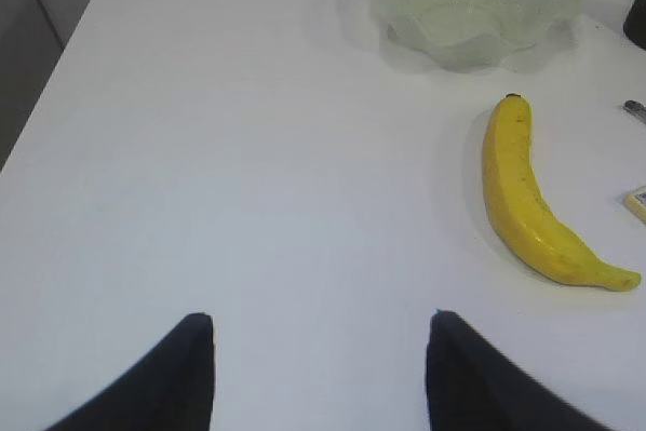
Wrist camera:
If this image were displayed mirrored, would the eraser show up on the left or right half?
left
If a tool sweeps the eraser leftward in the camera image, does the eraser get closer to the banana?
yes
Suppose you trimmed away the left half of the picture. Would most of the banana remain?
yes
